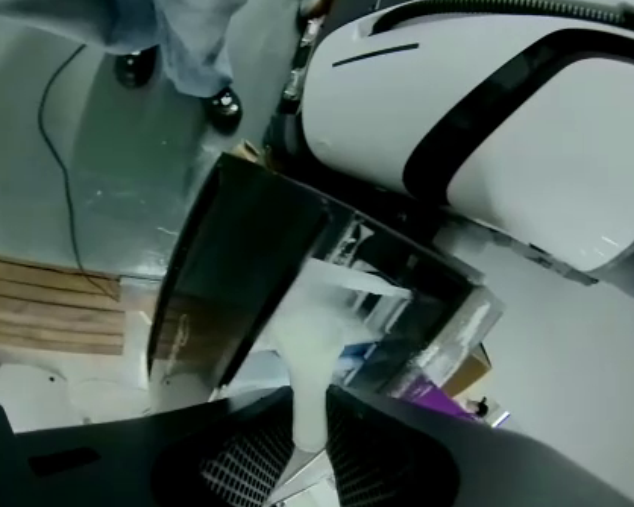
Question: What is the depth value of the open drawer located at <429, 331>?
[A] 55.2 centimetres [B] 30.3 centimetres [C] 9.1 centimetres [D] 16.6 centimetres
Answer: [D]

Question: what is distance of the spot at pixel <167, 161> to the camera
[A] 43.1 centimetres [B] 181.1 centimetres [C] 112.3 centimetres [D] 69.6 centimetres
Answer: [D]

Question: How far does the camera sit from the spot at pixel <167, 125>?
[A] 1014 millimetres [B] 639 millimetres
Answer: [B]

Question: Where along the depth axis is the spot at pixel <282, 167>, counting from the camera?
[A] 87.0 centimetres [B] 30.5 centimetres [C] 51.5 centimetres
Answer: [A]

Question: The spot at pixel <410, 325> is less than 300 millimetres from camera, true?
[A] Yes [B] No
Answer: [A]

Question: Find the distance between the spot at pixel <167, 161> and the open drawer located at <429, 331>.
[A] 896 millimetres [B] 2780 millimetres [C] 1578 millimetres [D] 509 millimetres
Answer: [A]

